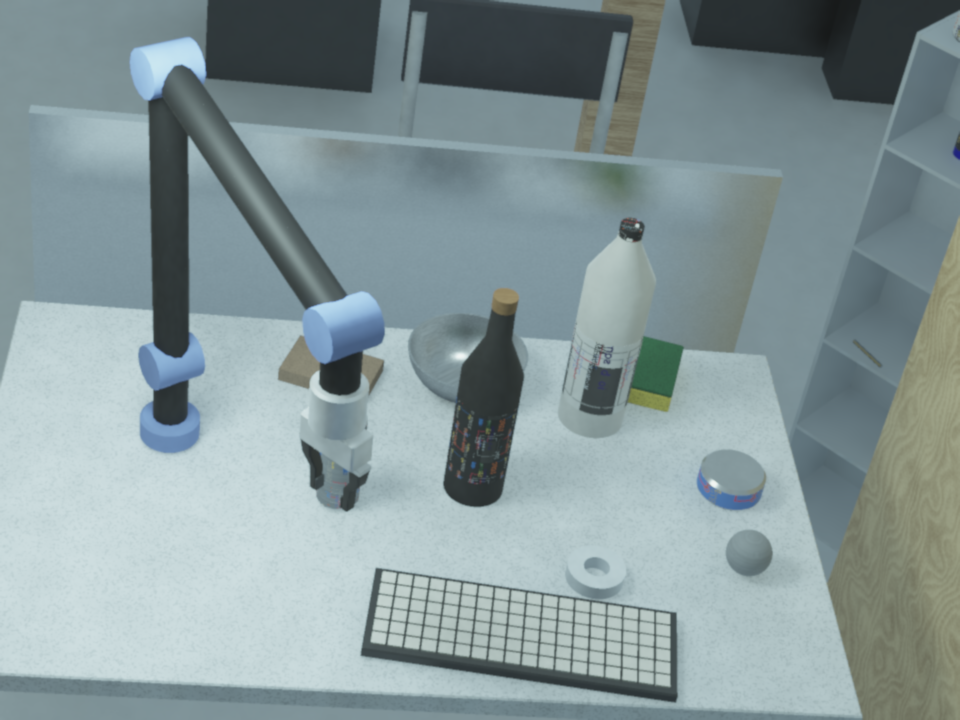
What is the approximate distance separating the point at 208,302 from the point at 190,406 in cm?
43.3

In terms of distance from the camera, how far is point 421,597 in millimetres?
2068

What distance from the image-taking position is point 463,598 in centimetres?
207.5

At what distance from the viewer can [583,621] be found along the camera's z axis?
6.796 feet

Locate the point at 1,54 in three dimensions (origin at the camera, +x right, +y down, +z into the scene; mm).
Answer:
(-1223, -781, 4590)

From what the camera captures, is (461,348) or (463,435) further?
(461,348)

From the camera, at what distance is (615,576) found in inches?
83.93

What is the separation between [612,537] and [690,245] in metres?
0.584

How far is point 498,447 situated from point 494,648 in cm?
26.1

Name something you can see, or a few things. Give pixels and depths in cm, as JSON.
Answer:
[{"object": "keyboard", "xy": [522, 635], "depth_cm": 204.6}, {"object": "sponge", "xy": [655, 374], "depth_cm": 242.0}]

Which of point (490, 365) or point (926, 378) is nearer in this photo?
point (490, 365)

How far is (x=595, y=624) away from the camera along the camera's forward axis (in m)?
2.070

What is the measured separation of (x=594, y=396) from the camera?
2307mm

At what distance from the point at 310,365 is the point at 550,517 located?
0.386m

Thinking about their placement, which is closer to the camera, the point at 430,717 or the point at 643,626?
the point at 643,626

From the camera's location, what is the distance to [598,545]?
219.6cm

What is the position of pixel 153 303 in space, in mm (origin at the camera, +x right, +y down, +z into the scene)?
(-384, -66, 2112)

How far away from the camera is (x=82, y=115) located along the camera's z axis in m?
2.446
